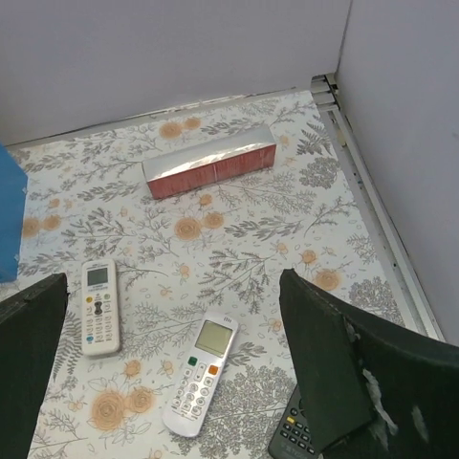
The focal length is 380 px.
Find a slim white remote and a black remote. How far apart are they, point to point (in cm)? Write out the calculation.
Slim white remote: pixel (187, 405), depth ~ 42.4 cm
Black remote: pixel (292, 440), depth ~ 38.9 cm
Difference across the image ~ 11.0 cm
Depth difference = 42.4 - 38.9 = 3.5 cm
Total distance = sqrt(difference across the image**2 + depth difference**2) = sqrt(11.0**2 + 3.5**2) = 11.5 cm
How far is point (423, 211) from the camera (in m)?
0.46
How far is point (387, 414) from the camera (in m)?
0.07
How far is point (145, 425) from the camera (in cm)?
44.0
